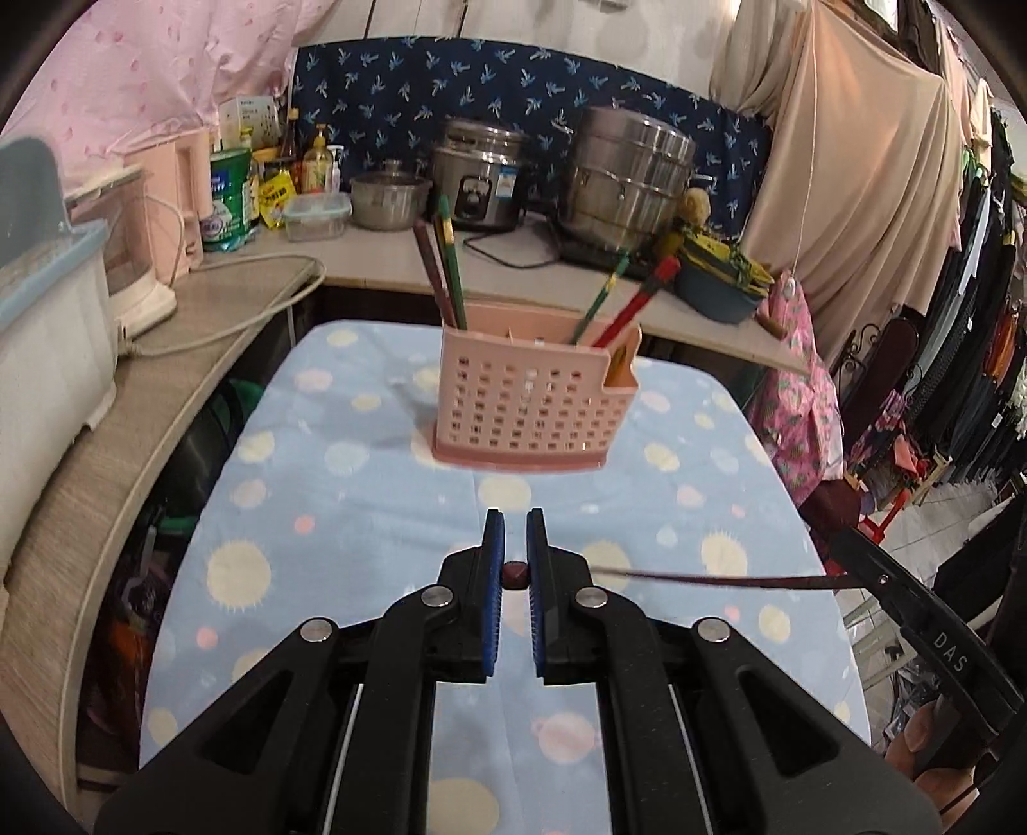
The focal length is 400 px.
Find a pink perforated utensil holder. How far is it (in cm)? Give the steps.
Position in the image: (526, 401)
Opposite edges: (439, 381), (632, 398)
Span in the image = sqrt((632 - 439)**2 + (398 - 381)**2) = 194 px
True span ~ 17.7 cm
Depth = focal length * true span / span in the image = 400 * 17.7 / 194 = 36.5 cm
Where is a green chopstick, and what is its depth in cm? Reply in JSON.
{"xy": [586, 320], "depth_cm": 35.5}
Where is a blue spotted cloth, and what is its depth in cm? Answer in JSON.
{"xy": [383, 97], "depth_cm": 79.1}
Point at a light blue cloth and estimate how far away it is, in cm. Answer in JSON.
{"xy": [333, 514], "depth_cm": 31.1}
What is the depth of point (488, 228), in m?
0.84
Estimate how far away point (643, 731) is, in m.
0.04
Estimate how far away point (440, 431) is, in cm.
36.4
